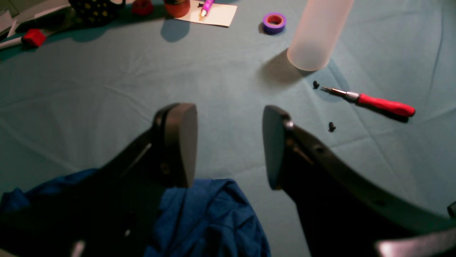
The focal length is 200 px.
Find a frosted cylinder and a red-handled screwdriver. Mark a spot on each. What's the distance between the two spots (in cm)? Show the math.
Frosted cylinder: at (325, 14), depth ≈ 28.9 cm
Red-handled screwdriver: at (398, 108), depth ≈ 30.8 cm
Offset in the image plane ≈ 18.6 cm
Depth offset = 30.8 - 28.9 = 1.9 cm
Straight-line distance = √(offset in the image plane² + depth offset²) = √(18.6² + 1.9²) = 18.7 cm
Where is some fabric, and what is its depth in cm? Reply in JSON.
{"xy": [208, 226], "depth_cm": 23.0}
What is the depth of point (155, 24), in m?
0.448
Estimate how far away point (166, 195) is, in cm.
24.3
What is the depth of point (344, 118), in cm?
32.0
